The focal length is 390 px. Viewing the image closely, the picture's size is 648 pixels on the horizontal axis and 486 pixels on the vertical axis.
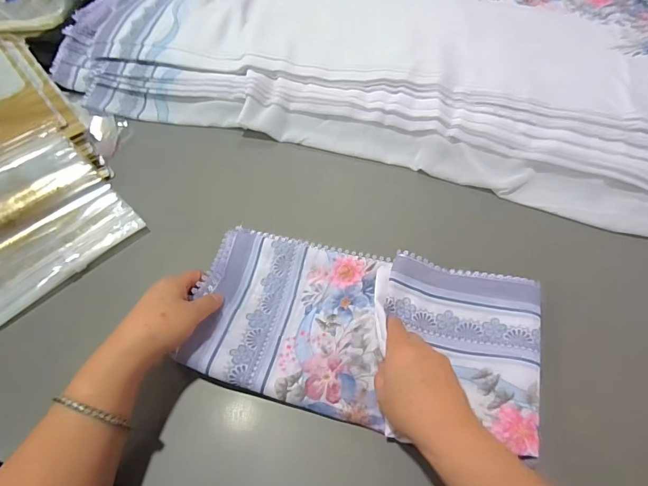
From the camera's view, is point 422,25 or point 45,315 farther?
point 422,25

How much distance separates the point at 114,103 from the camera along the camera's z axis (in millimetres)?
609

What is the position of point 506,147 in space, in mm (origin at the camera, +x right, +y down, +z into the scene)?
(256, -134, 542)

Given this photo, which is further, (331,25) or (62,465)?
(331,25)

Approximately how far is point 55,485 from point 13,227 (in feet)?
1.124

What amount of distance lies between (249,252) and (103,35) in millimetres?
476

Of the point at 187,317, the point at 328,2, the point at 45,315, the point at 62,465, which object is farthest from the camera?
the point at 328,2

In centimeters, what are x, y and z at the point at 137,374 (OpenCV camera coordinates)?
(-15.6, 11.0, 32.3)

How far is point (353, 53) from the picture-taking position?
0.614 m

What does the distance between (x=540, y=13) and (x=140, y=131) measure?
28.03 inches

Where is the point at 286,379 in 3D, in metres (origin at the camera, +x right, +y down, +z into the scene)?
(-0.036, 0.133, 0.375)

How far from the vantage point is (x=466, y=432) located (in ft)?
0.971

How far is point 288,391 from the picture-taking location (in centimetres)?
37.1

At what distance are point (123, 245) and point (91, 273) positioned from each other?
4.7 centimetres

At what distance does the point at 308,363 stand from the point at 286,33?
1.746 ft

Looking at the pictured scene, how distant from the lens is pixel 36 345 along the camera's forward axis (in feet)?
1.430

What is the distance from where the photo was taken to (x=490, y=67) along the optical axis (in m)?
0.602

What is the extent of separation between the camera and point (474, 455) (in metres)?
0.283

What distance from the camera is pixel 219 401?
40.7 cm

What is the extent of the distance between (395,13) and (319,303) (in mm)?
547

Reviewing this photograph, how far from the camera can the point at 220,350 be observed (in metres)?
0.382

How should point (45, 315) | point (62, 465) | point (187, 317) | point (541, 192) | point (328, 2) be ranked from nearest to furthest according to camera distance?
point (62, 465), point (187, 317), point (45, 315), point (541, 192), point (328, 2)

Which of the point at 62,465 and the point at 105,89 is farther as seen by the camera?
the point at 105,89
